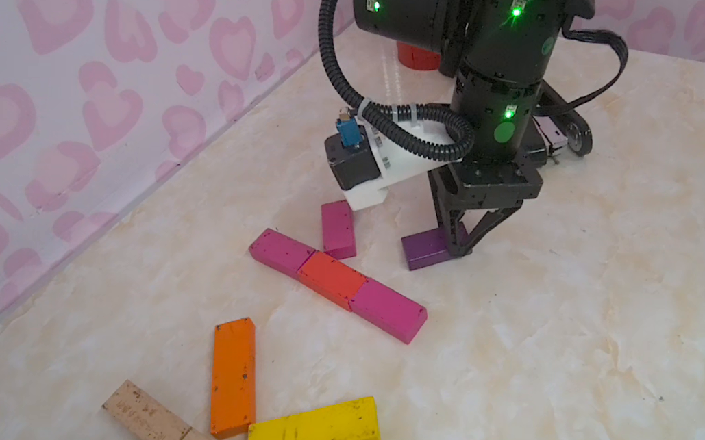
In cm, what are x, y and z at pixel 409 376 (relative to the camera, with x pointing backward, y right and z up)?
(-34.3, 4.5, -11.4)

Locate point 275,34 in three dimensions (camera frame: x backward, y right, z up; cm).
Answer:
(-68.8, -9.8, 23.5)

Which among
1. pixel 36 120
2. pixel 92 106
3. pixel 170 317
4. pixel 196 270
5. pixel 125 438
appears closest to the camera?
pixel 125 438

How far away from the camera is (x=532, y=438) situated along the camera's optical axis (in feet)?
0.951

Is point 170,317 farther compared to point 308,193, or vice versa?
point 308,193

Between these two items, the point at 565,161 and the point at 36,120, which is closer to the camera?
the point at 565,161

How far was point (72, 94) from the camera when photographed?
522mm

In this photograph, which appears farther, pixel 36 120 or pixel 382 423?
pixel 36 120

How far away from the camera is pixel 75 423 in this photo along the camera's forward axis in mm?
388

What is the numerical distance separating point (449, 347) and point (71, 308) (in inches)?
13.93

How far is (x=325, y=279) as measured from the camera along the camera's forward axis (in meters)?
0.409

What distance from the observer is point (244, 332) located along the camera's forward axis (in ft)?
1.282

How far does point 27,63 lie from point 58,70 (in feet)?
0.080

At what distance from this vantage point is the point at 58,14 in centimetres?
49.9

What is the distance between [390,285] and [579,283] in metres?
0.163

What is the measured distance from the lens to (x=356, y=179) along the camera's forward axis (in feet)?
1.068

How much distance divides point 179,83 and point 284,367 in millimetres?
372

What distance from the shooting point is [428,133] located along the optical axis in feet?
1.049

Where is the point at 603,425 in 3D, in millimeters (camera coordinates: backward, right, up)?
(-282, 173, -133)

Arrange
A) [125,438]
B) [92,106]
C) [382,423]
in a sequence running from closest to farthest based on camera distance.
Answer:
1. [382,423]
2. [125,438]
3. [92,106]

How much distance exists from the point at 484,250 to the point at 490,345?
0.305 feet

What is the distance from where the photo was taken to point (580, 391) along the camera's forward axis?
30.1 centimetres

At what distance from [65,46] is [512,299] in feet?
1.559
